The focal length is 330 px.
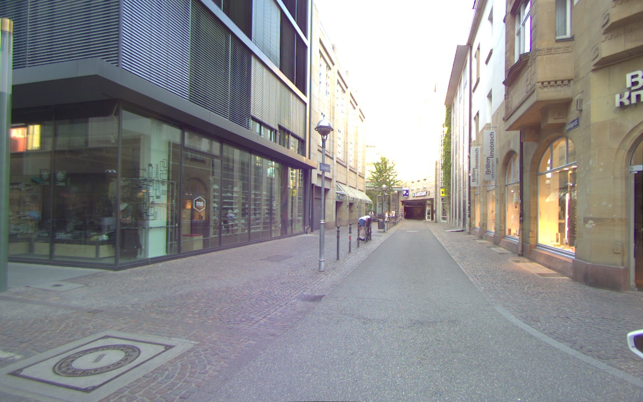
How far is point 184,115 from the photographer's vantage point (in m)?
9.26

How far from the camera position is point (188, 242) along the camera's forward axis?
34.6ft

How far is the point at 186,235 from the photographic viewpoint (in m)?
10.6

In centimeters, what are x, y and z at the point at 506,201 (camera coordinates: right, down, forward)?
(774, -7, 1399)

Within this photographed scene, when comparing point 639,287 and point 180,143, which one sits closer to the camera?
point 639,287

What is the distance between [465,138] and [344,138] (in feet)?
39.6

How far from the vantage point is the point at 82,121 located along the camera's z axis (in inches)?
378

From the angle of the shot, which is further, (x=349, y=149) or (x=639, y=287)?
(x=349, y=149)

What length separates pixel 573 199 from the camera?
714 centimetres

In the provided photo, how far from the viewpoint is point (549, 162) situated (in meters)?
10.2

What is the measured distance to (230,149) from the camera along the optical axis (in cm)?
1281

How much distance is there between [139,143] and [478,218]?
16.7 metres

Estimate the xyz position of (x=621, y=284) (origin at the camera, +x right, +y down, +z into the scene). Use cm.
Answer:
(565, 149, 627)

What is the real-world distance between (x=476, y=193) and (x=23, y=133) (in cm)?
2236

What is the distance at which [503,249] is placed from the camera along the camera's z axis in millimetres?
12196

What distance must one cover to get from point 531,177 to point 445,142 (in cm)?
2665

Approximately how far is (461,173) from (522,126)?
53.4 ft

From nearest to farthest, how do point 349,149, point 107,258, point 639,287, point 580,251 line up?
point 639,287 → point 580,251 → point 107,258 → point 349,149

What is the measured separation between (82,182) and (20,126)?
12351mm

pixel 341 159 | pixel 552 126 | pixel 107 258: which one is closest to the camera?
pixel 107 258

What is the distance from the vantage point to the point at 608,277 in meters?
6.27

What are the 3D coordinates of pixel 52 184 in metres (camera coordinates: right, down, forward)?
(-6.69, -0.44, 8.12)
